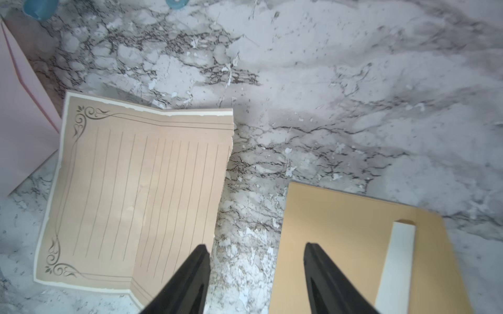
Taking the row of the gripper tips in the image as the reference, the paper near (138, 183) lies above it.
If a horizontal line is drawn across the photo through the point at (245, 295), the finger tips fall above it.
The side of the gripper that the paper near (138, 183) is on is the left.
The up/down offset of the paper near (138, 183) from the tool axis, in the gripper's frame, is 2.4 centimeters down.
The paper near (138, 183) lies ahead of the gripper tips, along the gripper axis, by 9.7 centimeters.
